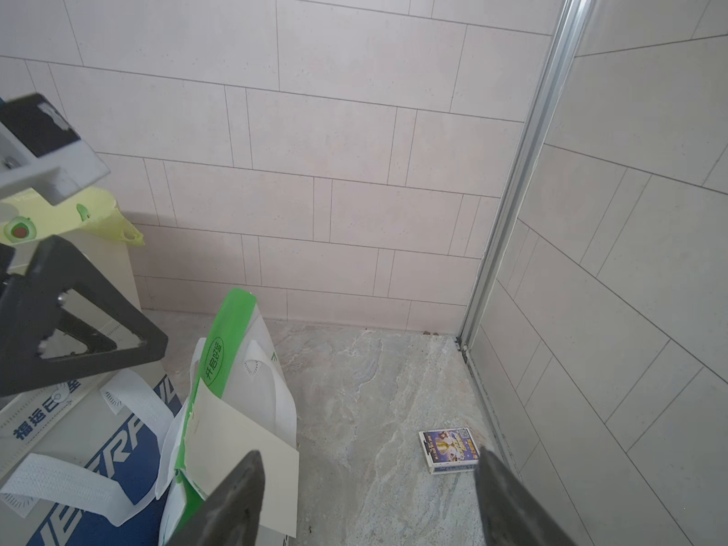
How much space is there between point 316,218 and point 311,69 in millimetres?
250

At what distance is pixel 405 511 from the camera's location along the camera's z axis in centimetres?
41.9

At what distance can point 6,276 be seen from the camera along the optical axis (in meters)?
0.14

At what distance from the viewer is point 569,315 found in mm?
412

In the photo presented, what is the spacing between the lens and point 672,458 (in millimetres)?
263

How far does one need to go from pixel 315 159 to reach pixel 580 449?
602 mm

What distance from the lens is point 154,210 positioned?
63.9cm

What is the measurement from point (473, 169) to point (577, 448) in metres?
0.48

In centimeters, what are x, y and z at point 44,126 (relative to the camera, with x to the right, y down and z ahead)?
(-18.1, -7.7, 18.1)

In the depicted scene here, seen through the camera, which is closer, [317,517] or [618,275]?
[618,275]

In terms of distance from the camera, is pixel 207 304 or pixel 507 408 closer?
pixel 507 408

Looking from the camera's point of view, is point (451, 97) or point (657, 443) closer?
point (657, 443)

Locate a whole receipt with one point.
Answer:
[226, 437]

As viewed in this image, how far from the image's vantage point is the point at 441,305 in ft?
2.54

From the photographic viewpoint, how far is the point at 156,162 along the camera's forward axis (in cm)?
59.9

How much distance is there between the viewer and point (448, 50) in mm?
544

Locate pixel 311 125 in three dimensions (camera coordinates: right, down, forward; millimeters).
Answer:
(-98, -255, 588)

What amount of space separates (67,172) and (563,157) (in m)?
0.56
